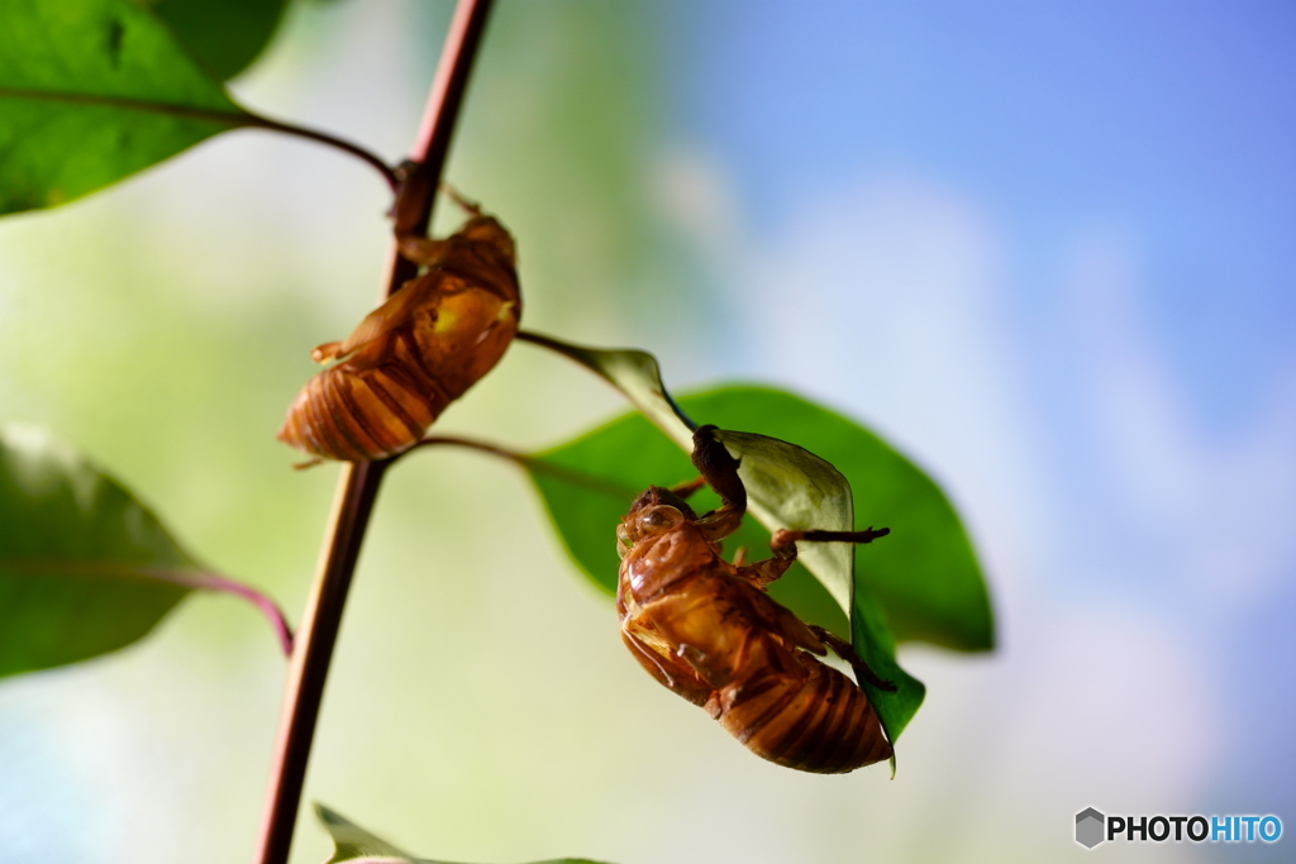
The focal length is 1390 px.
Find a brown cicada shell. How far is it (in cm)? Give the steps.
Location: (739, 629)
Endpoints: (641, 496), (846, 771)
Size in the image = sqrt((846 - 641)^2 + (771 - 496)^2) = 343 px
Actual size: about 2.6 cm
Distance = focal length * actual size / size in the image = 1390 * 2.6 / 343 = 10.5 cm
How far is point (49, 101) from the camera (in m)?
0.121
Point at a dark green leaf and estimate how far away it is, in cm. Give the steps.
Location: (882, 497)
Endpoints: (748, 386), (991, 645)
Size in the image = sqrt((991 - 748)^2 + (645 - 386)^2) = 355 px
Actual size: about 3.5 cm
Distance = focal length * actual size / size in the image = 1390 * 3.5 / 355 = 13.7 cm
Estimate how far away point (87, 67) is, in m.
0.121
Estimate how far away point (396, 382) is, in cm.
10.9
